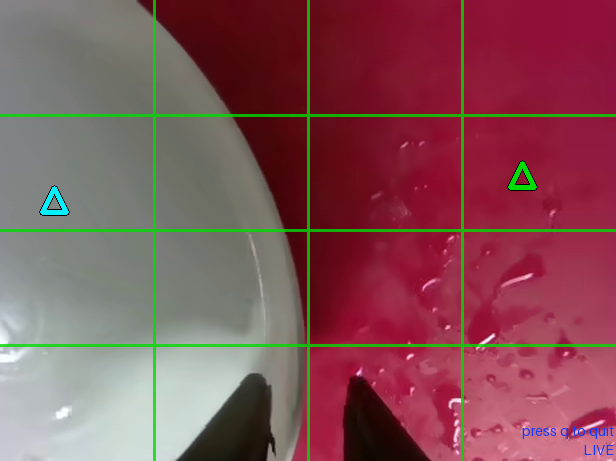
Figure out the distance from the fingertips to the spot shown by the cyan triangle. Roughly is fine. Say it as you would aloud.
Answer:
eight centimetres
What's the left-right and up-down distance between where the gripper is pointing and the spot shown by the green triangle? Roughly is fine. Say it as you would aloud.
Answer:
right five centimetres and up four centimetres
